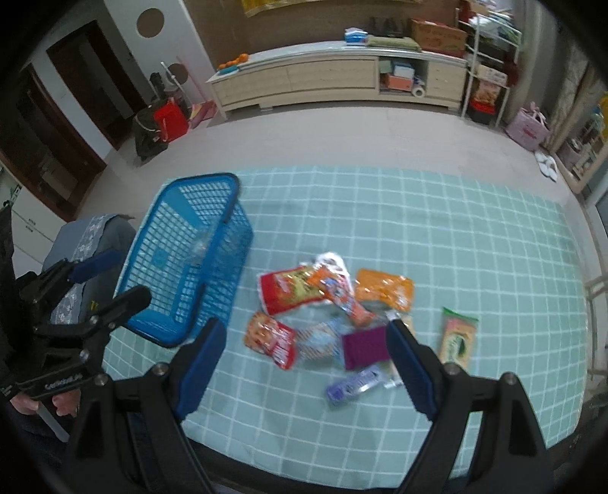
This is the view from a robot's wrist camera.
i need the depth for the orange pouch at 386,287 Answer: 31.0cm
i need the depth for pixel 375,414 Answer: 24.0cm
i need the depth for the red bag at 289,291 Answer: 32.3cm
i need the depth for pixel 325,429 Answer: 24.1cm
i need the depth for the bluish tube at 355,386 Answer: 24.9cm
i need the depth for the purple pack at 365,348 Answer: 27.5cm
